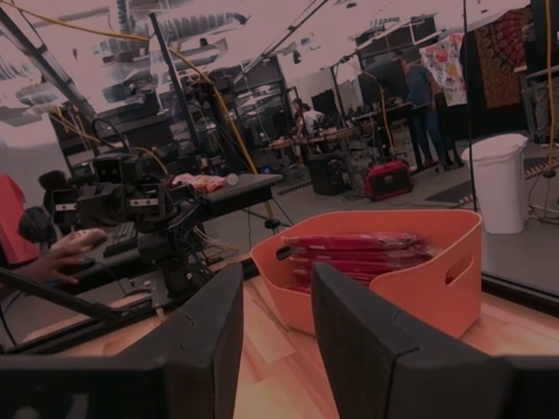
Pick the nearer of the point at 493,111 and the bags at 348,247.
bags at 348,247
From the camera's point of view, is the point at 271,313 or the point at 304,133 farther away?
point at 304,133
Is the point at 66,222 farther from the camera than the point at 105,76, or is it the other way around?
point at 105,76
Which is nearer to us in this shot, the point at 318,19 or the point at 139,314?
point at 139,314
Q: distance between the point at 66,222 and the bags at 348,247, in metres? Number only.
0.43
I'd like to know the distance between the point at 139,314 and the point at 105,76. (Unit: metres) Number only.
4.77
